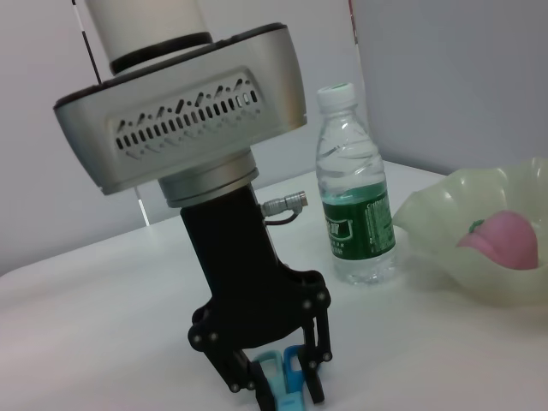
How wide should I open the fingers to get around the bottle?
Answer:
About 57 mm.
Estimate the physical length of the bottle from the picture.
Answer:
About 177 mm.
